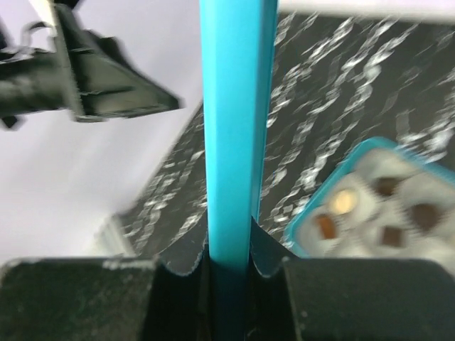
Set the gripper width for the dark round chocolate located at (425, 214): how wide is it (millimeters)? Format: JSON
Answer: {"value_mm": 30}
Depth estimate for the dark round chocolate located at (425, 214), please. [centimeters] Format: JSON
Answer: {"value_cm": 32.6}
